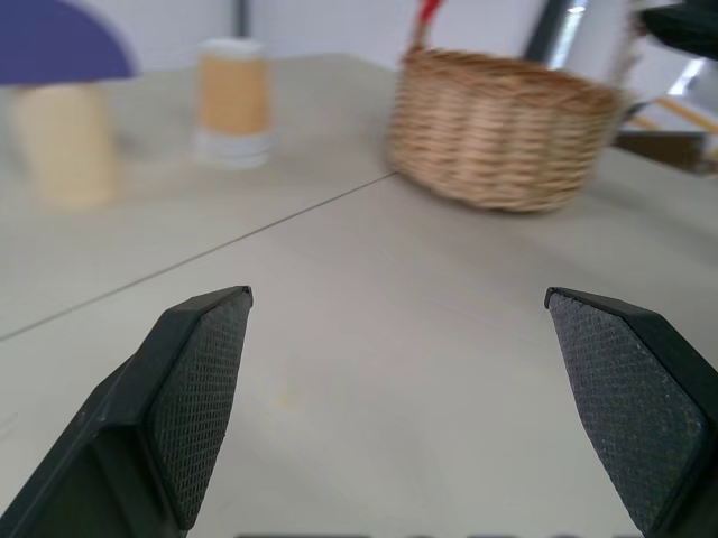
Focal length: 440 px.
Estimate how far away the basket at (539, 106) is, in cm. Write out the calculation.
True size ≈ 20.0 cm
Edge pixels: (394, 106), (625, 106)
Size in pixels = 625 - 394 = 231 px
Depth = focal length × true size / size in pixels = 440 × 20.0 / 231 = 38.1 cm
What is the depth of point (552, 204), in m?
0.413
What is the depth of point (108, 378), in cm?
6.5
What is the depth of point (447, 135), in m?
0.364
